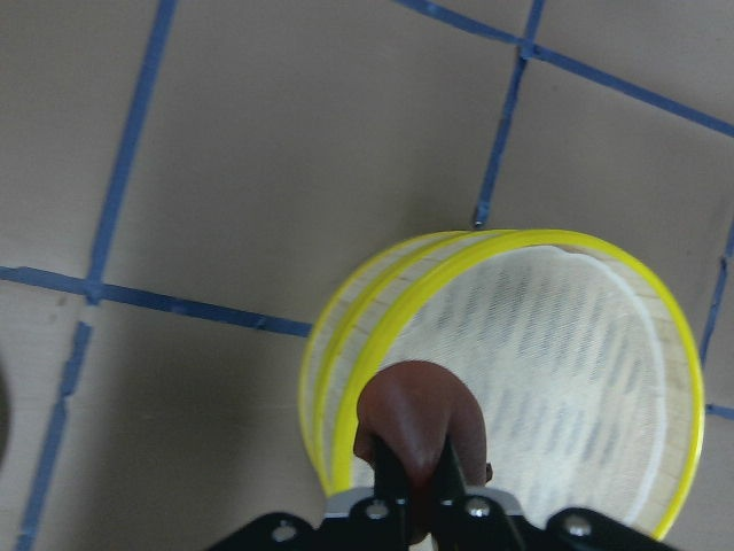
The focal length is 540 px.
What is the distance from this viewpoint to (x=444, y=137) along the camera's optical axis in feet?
1.26

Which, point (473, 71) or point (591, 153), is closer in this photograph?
point (473, 71)

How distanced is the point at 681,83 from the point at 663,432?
0.919 feet

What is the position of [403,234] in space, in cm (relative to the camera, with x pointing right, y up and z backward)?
(1.9, 2.9, -38.7)

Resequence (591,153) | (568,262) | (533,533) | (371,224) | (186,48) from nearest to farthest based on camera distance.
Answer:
(533,533), (568,262), (186,48), (371,224), (591,153)

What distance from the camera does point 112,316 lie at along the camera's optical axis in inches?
13.48

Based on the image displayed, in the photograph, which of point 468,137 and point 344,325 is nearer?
point 344,325

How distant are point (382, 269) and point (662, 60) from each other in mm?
290

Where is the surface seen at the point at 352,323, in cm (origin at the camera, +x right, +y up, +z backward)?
(-1.4, -2.8, -31.0)

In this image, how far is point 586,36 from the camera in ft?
1.33

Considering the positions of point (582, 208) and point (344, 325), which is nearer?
point (344, 325)

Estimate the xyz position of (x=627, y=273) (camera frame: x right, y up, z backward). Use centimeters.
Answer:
(15.0, 0.1, -31.9)

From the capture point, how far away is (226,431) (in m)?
0.37

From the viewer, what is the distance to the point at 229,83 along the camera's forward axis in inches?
13.54

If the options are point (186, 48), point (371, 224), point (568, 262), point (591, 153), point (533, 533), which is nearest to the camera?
point (533, 533)

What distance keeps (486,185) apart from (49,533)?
1.252ft

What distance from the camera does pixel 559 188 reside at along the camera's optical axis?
415 millimetres

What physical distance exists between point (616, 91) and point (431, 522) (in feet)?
1.29

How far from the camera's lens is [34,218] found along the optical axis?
1.062 ft

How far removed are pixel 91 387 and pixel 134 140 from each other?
0.524ft

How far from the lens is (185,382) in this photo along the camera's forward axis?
1.182 ft

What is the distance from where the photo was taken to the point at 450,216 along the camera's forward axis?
395 millimetres

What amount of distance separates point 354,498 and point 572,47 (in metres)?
0.39
